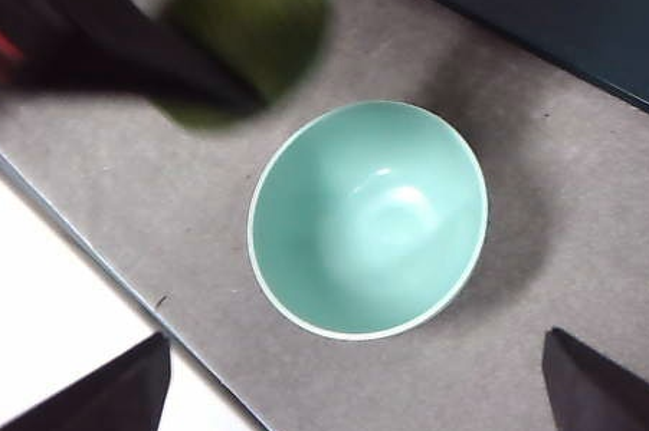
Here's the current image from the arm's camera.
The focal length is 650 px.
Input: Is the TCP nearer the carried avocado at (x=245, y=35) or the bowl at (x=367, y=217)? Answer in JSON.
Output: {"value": "carried avocado"}
